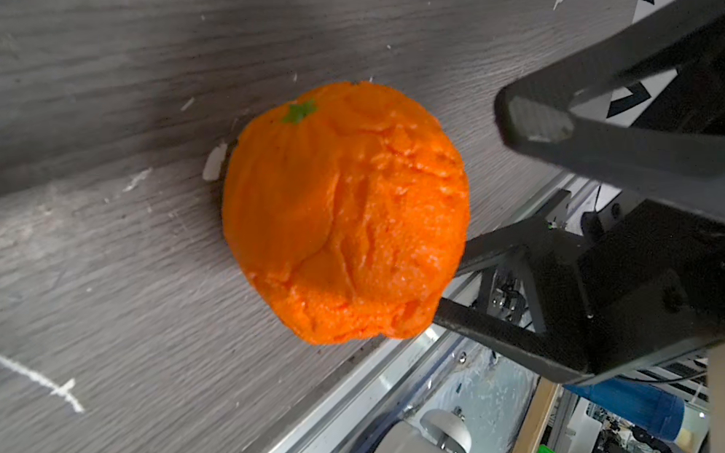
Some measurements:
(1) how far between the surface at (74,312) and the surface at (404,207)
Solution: 85mm
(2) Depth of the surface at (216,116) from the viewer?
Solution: 135mm
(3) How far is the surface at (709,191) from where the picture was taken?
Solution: 106mm
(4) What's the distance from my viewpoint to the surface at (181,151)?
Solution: 128mm
